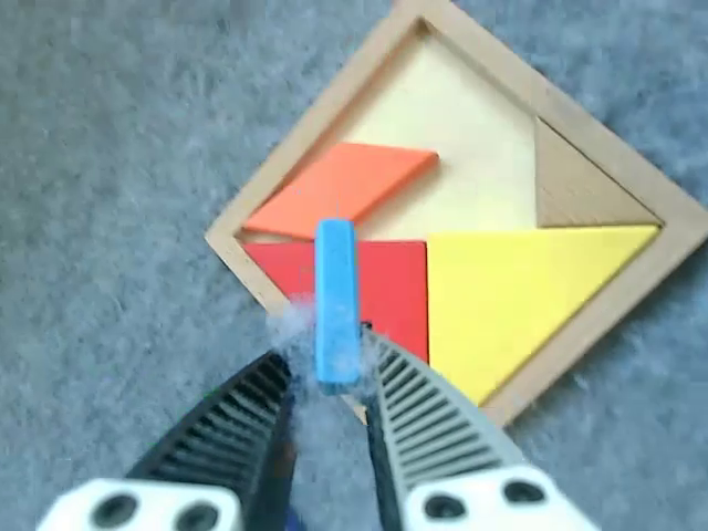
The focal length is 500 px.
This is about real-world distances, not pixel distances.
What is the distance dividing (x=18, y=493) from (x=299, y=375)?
0.643 ft

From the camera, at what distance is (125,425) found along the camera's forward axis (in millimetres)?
207

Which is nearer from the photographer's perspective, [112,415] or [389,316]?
[389,316]

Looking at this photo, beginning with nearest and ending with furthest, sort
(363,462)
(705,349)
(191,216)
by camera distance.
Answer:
(705,349)
(363,462)
(191,216)

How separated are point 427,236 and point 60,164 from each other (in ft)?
0.55

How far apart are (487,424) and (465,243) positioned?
0.08 meters

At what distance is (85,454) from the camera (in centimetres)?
21.3

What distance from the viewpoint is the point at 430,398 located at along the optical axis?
9.7cm

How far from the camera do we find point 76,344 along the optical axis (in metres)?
0.22

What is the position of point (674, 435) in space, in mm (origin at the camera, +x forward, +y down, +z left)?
(148, 50, -94)

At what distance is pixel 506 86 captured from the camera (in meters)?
0.16

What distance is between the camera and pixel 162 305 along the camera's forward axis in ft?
0.67

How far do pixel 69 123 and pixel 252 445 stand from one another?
0.641 ft

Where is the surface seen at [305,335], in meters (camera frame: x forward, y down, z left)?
(0.114, 0.016, 0.011)

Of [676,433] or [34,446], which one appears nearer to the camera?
[676,433]

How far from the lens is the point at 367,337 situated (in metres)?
0.12

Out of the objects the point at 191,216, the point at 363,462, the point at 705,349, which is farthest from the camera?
the point at 191,216

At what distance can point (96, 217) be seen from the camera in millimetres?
216

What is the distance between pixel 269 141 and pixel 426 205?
0.220 feet

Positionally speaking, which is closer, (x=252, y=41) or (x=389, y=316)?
(x=389, y=316)

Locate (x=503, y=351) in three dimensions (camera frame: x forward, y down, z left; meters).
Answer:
(0.155, 0.026, -0.046)

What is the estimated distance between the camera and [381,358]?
11.1 centimetres
